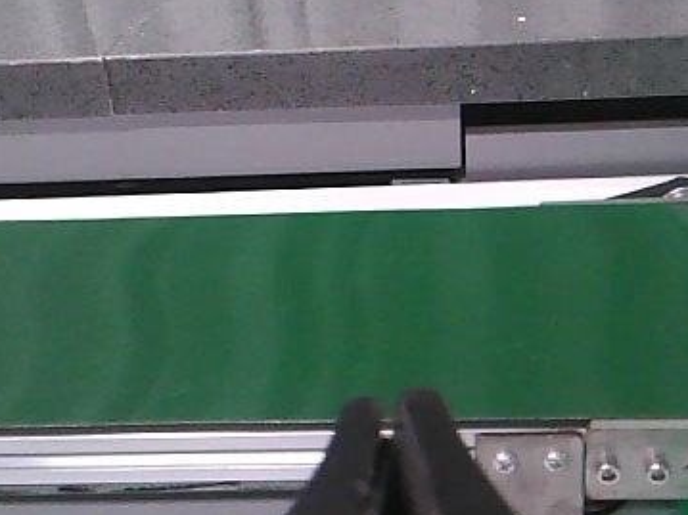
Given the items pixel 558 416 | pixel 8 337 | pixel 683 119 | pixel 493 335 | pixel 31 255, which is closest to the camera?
pixel 558 416

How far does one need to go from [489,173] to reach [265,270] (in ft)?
0.88

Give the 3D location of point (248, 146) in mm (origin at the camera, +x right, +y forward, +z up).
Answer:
(-63, 617, 73)

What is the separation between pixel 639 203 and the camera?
0.41 m

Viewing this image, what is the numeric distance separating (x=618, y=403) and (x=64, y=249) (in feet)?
0.81

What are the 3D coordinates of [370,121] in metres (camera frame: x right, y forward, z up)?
(0.017, 0.602, 0.087)

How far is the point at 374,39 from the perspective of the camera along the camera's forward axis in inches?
22.88

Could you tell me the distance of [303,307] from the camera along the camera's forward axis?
364 mm

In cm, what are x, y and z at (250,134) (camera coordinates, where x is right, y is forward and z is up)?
(-6.1, 61.3, 8.0)

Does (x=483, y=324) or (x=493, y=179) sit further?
(x=493, y=179)

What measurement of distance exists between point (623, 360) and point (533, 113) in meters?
0.31

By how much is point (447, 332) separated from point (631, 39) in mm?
292

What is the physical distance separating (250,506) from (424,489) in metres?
0.30

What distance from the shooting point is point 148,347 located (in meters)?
0.35

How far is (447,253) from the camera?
39.1 cm

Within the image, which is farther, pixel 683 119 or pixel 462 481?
pixel 683 119

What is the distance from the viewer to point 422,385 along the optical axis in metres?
0.32

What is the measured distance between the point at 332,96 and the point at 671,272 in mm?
278

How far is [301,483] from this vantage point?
31.1 cm

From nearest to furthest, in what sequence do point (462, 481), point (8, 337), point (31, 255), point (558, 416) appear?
point (462, 481) → point (558, 416) → point (8, 337) → point (31, 255)

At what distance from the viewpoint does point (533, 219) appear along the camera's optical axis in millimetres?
411

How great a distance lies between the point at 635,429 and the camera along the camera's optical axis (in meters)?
0.29

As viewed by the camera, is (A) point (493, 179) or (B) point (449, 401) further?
(A) point (493, 179)
